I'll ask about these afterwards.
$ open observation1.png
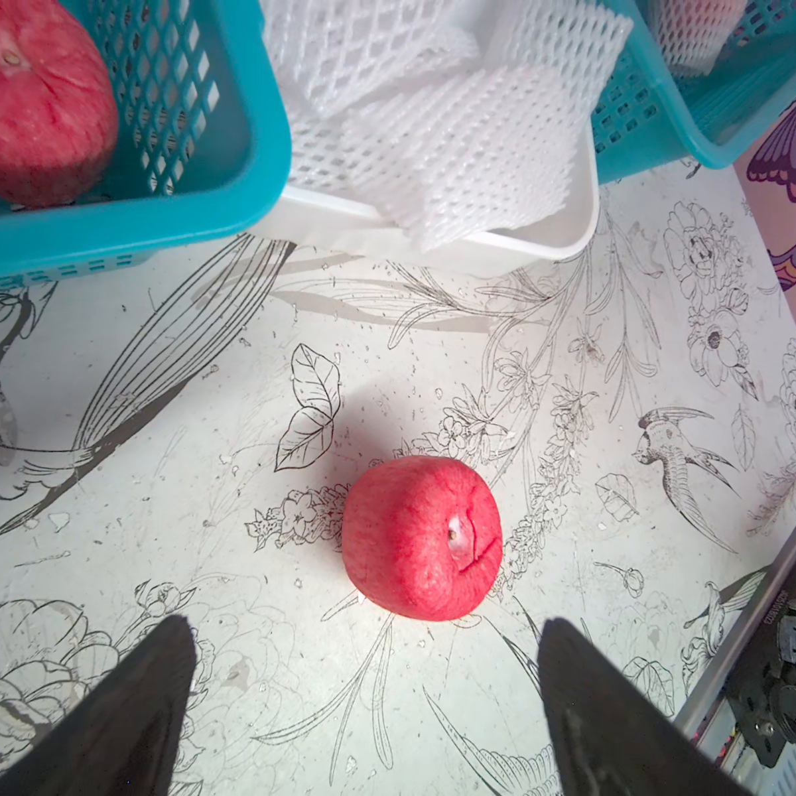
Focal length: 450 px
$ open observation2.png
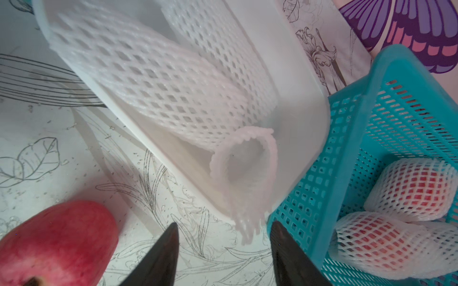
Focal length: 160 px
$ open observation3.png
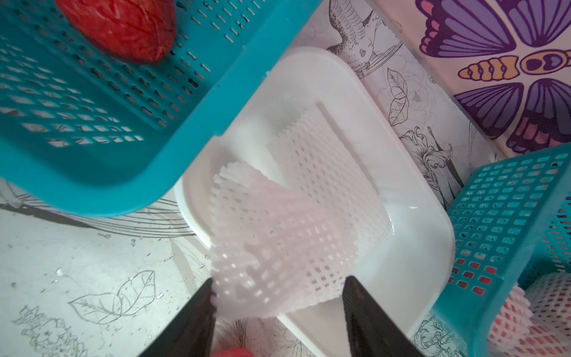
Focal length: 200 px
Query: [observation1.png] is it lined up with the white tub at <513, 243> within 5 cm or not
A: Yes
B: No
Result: B
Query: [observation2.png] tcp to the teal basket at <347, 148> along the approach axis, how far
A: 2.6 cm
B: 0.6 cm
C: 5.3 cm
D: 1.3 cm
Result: C
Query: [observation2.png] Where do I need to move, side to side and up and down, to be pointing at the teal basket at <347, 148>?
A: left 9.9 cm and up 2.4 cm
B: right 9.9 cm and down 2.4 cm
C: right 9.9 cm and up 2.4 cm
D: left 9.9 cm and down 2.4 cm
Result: C
